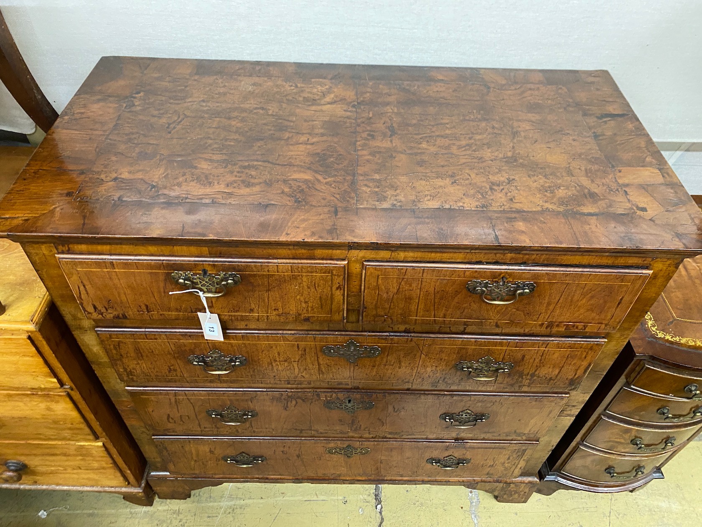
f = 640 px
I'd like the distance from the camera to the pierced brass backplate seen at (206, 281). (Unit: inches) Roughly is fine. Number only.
38
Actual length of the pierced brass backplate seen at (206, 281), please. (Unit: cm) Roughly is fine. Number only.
11
